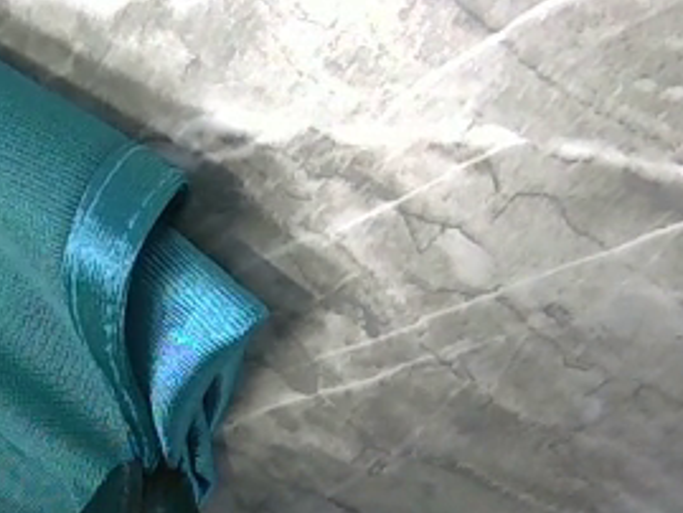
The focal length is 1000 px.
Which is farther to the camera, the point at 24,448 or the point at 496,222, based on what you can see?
the point at 24,448

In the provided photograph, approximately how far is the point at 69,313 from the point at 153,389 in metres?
0.015

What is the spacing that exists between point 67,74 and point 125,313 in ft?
0.105

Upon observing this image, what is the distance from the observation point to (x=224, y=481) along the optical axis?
0.143m

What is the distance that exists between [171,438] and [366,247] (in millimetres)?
36

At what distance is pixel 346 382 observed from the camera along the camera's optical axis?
0.129 meters

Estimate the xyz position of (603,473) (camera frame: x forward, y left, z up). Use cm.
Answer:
(12.1, -3.0, -2.6)

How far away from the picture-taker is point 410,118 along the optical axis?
0.372 feet

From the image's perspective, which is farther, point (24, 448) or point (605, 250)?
point (24, 448)

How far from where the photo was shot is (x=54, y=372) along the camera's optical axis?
13.5cm

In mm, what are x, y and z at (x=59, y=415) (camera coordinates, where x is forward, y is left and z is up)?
(138, 40, -23)

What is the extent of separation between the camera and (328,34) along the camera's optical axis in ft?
0.371

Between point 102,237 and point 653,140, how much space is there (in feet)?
0.198

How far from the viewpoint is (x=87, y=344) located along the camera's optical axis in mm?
126

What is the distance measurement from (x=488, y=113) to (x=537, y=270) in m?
0.018

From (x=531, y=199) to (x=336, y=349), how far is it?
31 mm

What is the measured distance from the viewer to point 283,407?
13.5 centimetres

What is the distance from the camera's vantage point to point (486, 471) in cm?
12.6

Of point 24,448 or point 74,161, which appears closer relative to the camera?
point 74,161

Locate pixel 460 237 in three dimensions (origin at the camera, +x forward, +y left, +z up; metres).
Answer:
(0.116, -0.013, 0.002)

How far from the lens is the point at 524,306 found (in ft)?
0.382
